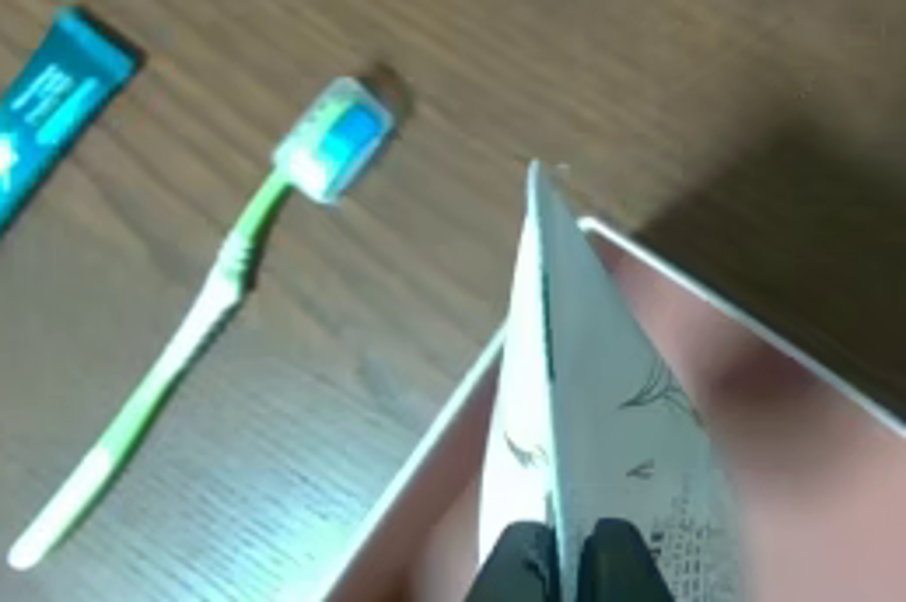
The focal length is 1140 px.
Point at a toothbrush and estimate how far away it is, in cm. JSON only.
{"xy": [341, 134], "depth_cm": 34.9}
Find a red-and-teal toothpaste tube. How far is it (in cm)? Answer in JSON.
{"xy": [75, 75], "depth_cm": 37.0}
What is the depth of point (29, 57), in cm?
37.4
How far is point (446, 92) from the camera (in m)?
0.360
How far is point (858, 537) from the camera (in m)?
0.326
